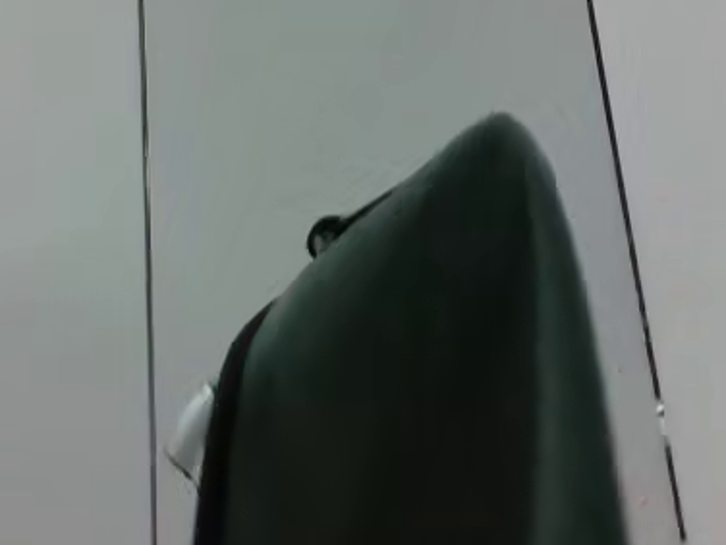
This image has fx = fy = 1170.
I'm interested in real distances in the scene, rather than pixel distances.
Going straight from pixel (62, 227) to pixel (292, 242) covers 0.18m.
Straight-line distance, pixel (670, 207) to pixel (595, 267): 0.07m.
Measured point to point, pixel (51, 420) and pixel (580, 118) are 0.47m apart.
